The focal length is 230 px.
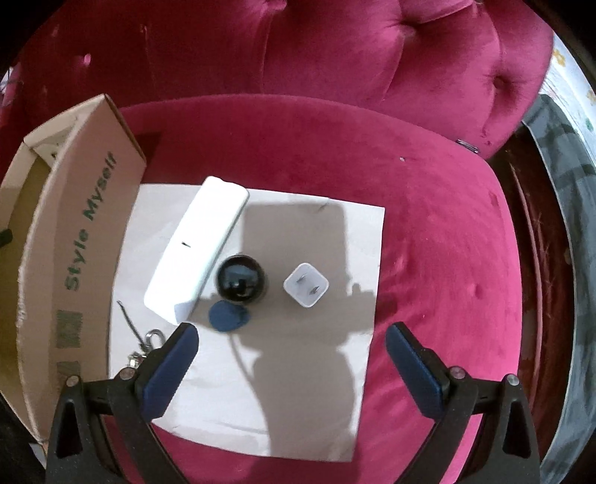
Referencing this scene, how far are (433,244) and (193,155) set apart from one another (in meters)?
0.28

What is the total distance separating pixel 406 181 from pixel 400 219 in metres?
0.05

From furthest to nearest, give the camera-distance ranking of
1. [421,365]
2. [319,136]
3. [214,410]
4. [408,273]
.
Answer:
[319,136]
[408,273]
[214,410]
[421,365]

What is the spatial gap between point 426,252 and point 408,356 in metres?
0.17

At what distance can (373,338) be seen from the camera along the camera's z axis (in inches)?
7.43

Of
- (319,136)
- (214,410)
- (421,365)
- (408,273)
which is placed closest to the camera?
(421,365)

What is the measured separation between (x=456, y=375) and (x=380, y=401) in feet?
0.49

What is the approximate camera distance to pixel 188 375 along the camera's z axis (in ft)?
0.55

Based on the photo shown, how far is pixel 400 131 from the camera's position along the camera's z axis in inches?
10.24

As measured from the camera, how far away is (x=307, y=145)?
235 mm

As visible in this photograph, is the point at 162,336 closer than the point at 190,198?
Yes

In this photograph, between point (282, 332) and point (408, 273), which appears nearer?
point (282, 332)

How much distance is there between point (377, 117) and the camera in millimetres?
266

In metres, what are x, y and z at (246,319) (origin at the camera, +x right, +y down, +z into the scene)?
(-0.040, 0.052, 0.184)

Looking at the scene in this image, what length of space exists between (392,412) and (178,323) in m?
0.22

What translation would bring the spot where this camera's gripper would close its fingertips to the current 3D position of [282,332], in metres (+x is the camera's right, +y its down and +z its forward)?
(-0.011, 0.026, 0.055)

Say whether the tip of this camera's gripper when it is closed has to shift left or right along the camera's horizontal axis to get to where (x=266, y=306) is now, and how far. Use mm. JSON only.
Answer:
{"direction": "left", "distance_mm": 24}

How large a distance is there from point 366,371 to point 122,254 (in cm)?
26.5

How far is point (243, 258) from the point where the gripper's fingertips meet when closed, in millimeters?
63

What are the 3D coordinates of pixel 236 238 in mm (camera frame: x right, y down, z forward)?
(-51, -17, 199)

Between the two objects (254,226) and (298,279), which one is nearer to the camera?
(298,279)

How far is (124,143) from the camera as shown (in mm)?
160

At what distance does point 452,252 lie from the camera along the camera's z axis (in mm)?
216

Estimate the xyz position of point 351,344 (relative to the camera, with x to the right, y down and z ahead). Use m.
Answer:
(0.049, 0.075, 0.185)

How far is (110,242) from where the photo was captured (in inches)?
6.64

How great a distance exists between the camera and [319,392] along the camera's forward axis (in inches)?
6.80

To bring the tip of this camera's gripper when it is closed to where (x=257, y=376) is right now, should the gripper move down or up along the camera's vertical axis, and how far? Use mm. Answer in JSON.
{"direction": "down", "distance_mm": 63}
